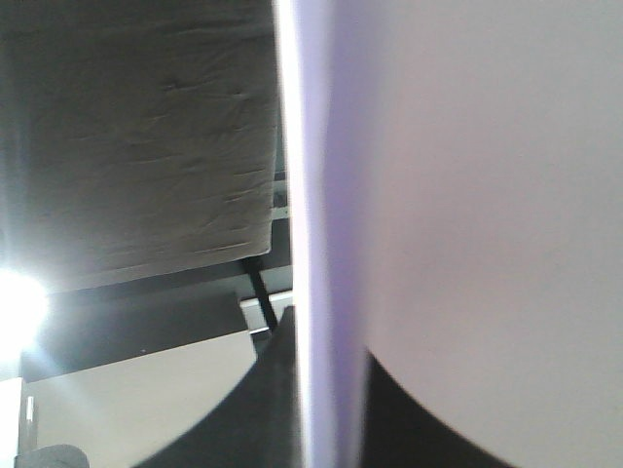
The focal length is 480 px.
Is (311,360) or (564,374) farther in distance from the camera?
(564,374)

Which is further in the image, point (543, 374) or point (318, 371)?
point (543, 374)

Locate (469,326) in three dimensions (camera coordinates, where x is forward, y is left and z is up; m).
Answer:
(0.187, -0.061, -0.041)

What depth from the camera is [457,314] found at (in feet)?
0.62

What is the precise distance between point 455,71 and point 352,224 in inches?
2.73

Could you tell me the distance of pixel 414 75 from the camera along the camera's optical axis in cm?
17.2

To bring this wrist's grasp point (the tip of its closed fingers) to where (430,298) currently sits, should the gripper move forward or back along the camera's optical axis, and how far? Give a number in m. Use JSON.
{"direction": "forward", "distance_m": 0.069}

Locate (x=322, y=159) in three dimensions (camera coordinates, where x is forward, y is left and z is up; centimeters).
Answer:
(13.2, -0.3, 1.6)

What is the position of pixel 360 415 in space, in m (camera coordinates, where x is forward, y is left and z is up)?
(0.075, -0.008, -0.030)

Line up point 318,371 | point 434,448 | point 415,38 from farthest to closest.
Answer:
1. point 415,38
2. point 318,371
3. point 434,448

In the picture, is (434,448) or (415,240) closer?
(434,448)

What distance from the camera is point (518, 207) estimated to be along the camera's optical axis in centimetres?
18.6

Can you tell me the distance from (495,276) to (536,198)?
0.03 metres

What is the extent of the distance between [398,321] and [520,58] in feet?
0.34

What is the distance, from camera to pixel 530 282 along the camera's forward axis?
19.1 cm

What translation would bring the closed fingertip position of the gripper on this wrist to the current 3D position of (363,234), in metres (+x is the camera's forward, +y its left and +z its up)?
(0.055, -0.019, 0.024)

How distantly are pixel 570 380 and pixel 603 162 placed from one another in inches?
3.33

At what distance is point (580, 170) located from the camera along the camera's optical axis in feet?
0.59

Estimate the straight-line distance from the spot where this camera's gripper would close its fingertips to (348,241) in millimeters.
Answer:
46

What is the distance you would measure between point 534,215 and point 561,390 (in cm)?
6.8

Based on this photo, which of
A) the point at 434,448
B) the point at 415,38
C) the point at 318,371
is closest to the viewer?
the point at 434,448

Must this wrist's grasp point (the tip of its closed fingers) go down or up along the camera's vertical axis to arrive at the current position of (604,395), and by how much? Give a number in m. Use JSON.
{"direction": "down", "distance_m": 0.039}

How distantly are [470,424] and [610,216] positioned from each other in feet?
0.31

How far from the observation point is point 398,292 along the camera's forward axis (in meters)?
0.19

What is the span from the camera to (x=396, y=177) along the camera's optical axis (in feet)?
0.60

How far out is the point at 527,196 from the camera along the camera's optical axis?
18.4 cm

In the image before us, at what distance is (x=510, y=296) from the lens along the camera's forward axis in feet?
0.63
